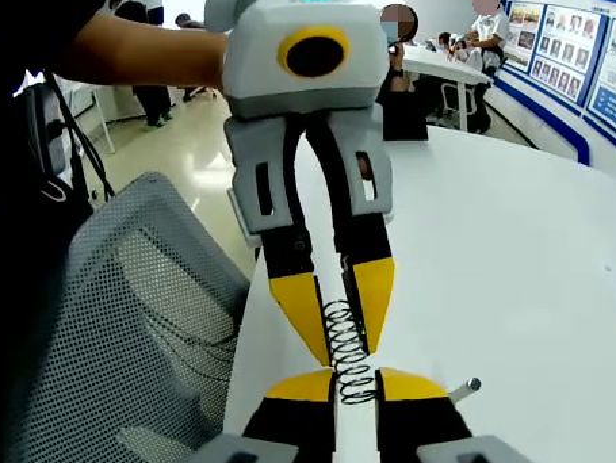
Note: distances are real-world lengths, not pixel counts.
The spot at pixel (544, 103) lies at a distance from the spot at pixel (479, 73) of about 1.41 m.
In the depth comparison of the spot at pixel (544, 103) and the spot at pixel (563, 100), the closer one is the spot at pixel (563, 100).
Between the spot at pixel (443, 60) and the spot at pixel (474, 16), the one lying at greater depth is the spot at pixel (474, 16).
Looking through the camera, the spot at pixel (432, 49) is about 2.53 m away.
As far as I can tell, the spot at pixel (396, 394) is 0.09 m from the camera.
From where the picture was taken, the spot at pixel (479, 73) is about 1.67 m away.
